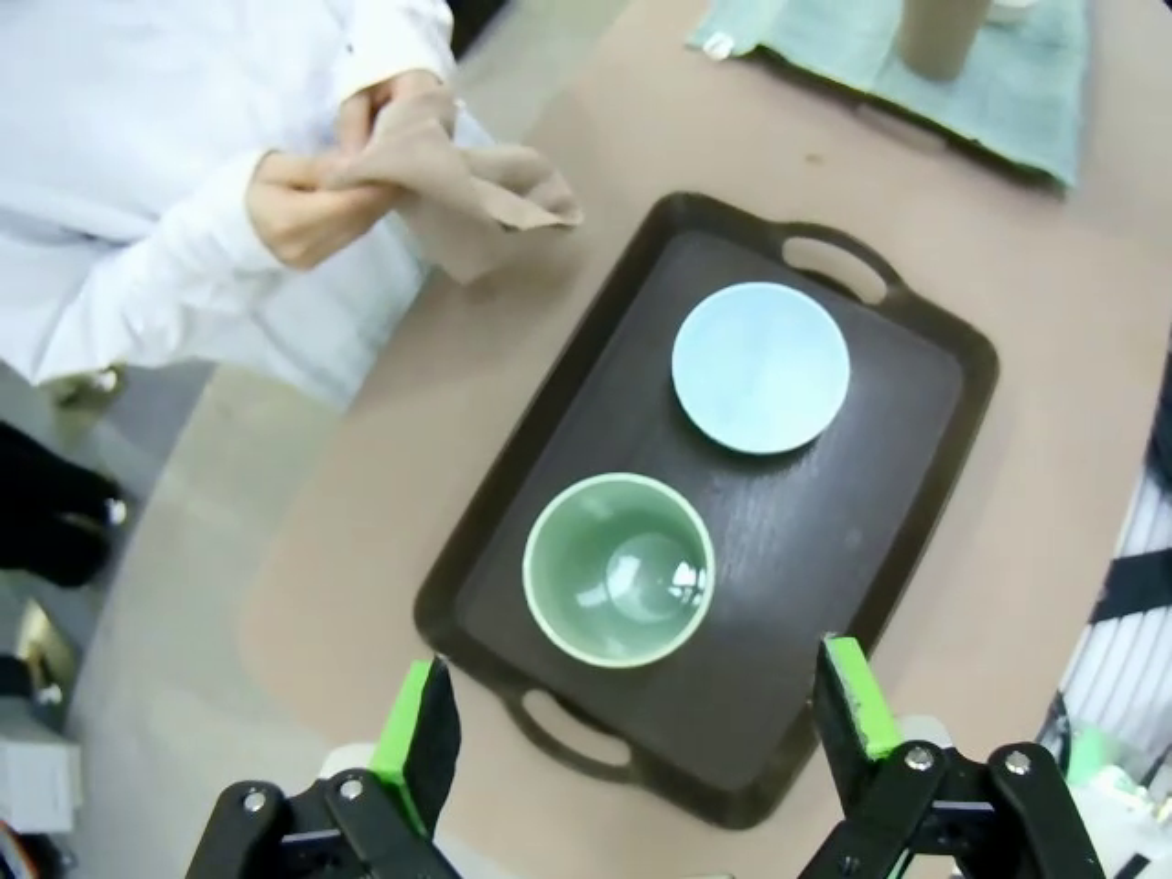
Which one could be packed into the other's tight-fitting case, the light blue bowl at (760, 367) or the dark tray at (911, 460)?
=> The light blue bowl
Would the gripper need to open less wide for the dark tray at (911, 460) than for the light blue bowl at (760, 367)?
=> No
Which way should the camera pan to bring the dark tray at (911, 460) to the middle of the frame: right or left?
=> Right
